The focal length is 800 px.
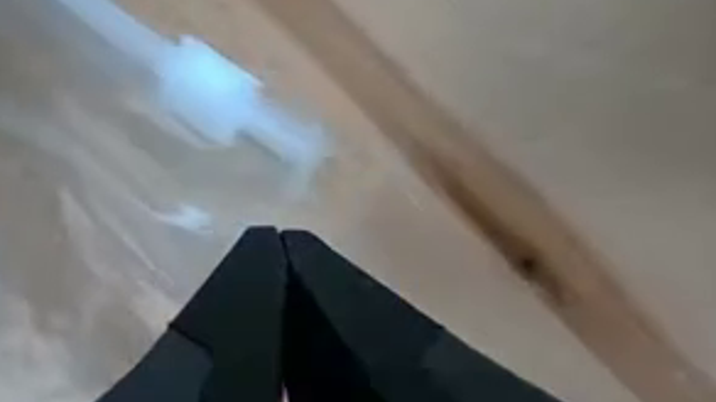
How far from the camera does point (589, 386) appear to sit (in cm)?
11.4

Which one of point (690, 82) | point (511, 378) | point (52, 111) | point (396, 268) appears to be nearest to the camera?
point (511, 378)

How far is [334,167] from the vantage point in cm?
12.1

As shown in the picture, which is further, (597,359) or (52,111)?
(52,111)

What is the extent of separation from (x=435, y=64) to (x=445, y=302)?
0.034m

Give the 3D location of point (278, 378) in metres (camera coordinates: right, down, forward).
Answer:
(-0.007, 0.015, 0.069)

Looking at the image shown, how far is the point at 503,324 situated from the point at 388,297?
0.035m

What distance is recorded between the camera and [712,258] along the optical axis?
103mm

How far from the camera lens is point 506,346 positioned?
0.117m

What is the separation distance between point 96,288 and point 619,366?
3.64 inches

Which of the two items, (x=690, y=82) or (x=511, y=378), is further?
(x=690, y=82)

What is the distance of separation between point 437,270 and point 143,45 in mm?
61

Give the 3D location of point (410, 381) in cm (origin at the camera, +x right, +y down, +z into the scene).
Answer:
(0.4, 1.5, 6.9)

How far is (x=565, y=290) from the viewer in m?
0.111

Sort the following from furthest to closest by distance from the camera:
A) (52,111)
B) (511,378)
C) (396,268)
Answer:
(52,111) → (396,268) → (511,378)

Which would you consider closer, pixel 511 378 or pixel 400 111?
pixel 511 378

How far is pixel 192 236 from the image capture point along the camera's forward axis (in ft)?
0.448

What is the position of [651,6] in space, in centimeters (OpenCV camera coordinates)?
(3.3, -2.3, 9.7)

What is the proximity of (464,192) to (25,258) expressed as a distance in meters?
0.096

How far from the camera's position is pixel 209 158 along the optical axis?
0.130 metres

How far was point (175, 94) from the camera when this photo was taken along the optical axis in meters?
0.130

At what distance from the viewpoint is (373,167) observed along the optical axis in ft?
0.387
